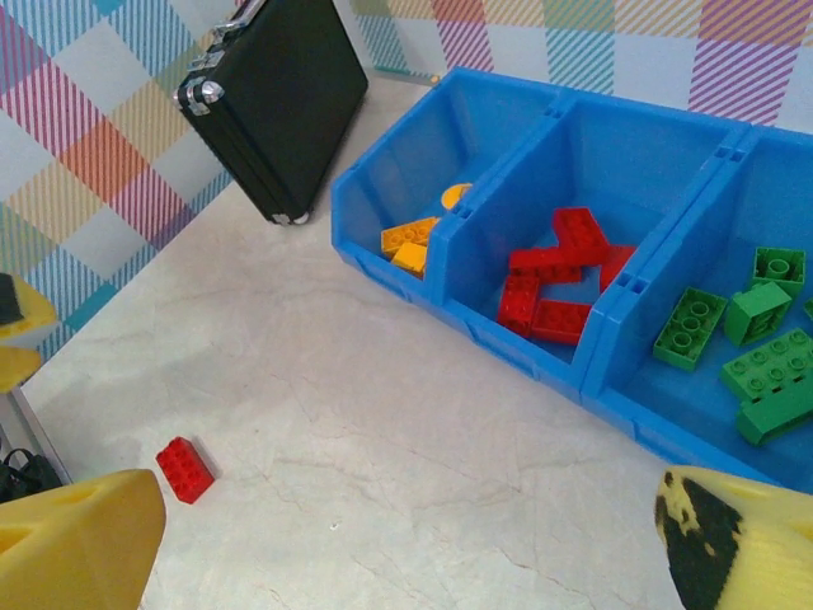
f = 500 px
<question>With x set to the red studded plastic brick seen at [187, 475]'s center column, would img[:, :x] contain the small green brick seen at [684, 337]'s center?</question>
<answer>No.</answer>
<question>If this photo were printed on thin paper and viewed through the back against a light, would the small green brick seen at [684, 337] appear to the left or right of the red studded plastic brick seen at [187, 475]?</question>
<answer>Left.</answer>
